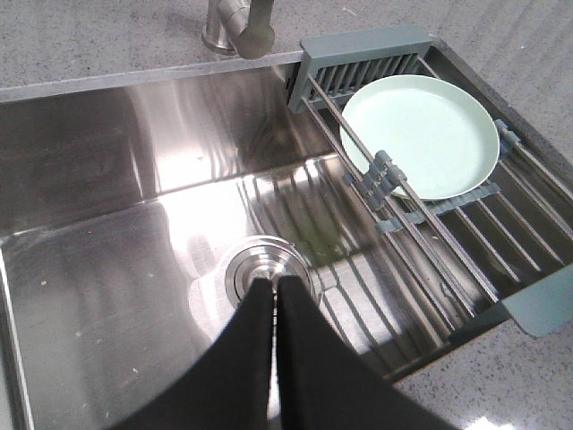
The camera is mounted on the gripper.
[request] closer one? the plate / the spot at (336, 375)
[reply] spot at (336, 375)
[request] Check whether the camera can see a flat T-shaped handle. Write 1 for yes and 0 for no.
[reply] 0
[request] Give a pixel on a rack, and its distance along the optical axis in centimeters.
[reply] (430, 216), 41.7 centimeters
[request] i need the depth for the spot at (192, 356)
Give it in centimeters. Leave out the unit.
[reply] 50.2
